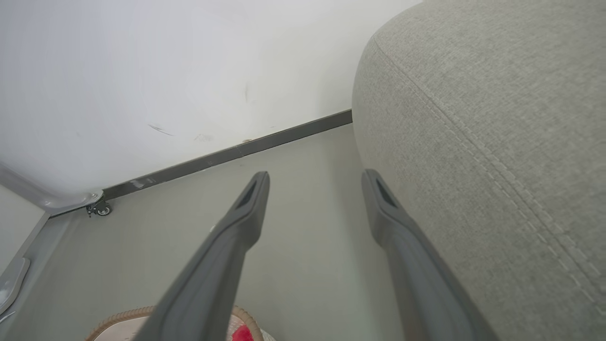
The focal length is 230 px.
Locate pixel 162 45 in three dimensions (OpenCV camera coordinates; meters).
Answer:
(-0.302, -0.261, 0.494)

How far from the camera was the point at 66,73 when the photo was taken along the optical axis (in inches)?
19.67

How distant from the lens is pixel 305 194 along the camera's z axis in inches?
22.96

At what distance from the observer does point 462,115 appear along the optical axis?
0.517 feet

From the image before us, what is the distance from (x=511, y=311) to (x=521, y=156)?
8.2 centimetres

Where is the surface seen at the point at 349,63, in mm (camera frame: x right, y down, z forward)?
(114, -258, 584)

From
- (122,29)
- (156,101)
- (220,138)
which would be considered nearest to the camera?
(122,29)

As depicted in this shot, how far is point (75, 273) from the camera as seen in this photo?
619mm

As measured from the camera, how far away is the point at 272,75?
57.6 cm

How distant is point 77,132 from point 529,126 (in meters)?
0.878

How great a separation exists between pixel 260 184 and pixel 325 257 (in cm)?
41.3

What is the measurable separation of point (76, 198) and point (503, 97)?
3.375 ft

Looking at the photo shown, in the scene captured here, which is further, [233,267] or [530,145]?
[530,145]

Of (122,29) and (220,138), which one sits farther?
(220,138)

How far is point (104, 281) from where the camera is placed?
1.892 ft

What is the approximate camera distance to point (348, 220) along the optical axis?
50.6cm

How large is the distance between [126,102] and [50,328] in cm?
59.2

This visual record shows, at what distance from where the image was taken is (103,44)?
47.3 centimetres

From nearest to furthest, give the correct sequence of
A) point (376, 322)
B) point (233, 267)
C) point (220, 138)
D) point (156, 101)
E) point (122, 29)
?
point (233, 267) → point (376, 322) → point (122, 29) → point (156, 101) → point (220, 138)

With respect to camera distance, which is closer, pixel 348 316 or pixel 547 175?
pixel 547 175

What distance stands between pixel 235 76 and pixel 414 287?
59.6 centimetres

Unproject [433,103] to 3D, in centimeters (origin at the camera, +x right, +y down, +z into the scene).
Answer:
(10.0, -4.9, 17.9)

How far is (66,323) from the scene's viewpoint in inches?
20.64
